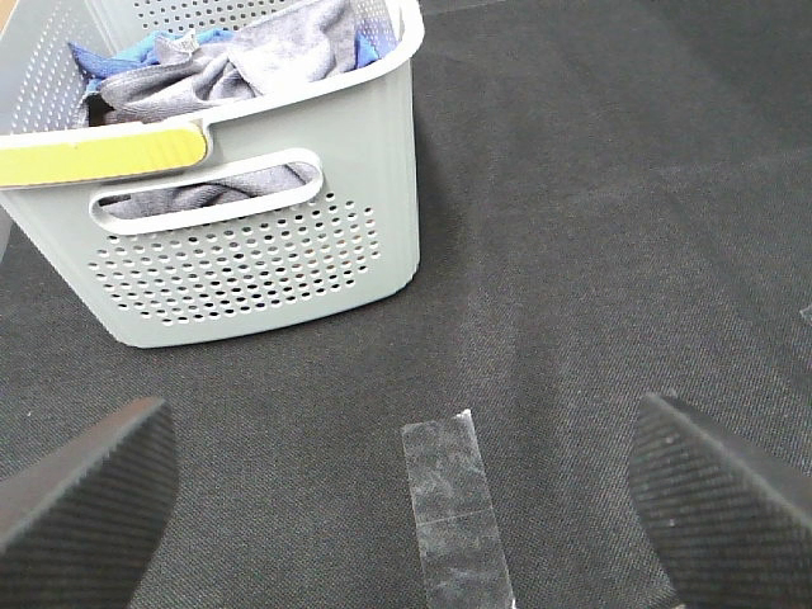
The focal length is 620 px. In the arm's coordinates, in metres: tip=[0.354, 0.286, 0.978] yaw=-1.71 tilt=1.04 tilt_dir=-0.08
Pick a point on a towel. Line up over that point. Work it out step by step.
Towel: pixel (235, 76)
Where the gripper would land: below the picture
Gap right in the picture ≈ -0.138 m
Gap up in the picture ≈ 0.366 m
Picture right, in the arm's axes = (cos(yaw), sin(yaw)) = (cos(-1.71), sin(-1.71)) = (-0.139, -0.990)
Picture up, in the arm's axes = (-sin(yaw), cos(yaw)) = (0.990, -0.139)
Move = gap right × picture right + gap up × picture up = -0.138 × (-0.139, -0.990) + 0.366 × (0.990, -0.139) = (0.382, 0.086) m
Goal = tip + move = (0.354, 0.286) + (0.382, 0.086) = (0.736, 0.372) m
Length of the move = √(0.382² + 0.086²) = 0.392 m
Already lined up (within 0.02 m)? 0.392 ≥ 0.02, so no
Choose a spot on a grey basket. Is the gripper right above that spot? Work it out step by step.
Grey basket: pixel (255, 260)
Where the gripper would land: below the picture
Gap right in the picture ≈ -0.104 m
Gap up in the picture ≈ 0.199 m
Picture right, in the arm's axes = (cos(yaw), sin(yaw)) = (cos(-1.71), sin(-1.71)) = (-0.139, -0.990)
Picture up, in the arm's axes = (-sin(yaw), cos(yaw)) = (0.990, -0.139)
Move = gap right × picture right + gap up × picture up = -0.104 × (-0.139, -0.990) + 0.199 × (0.990, -0.139) = (0.211, 0.075) m
Goal = tip + move = (0.354, 0.286) + (0.211, 0.075) = (0.565, 0.361) m
Length of the move = √(0.211² + 0.075²) = 0.224 m
Lined up (within 0.02 m)? 0.224 ≥ 0.02, so no
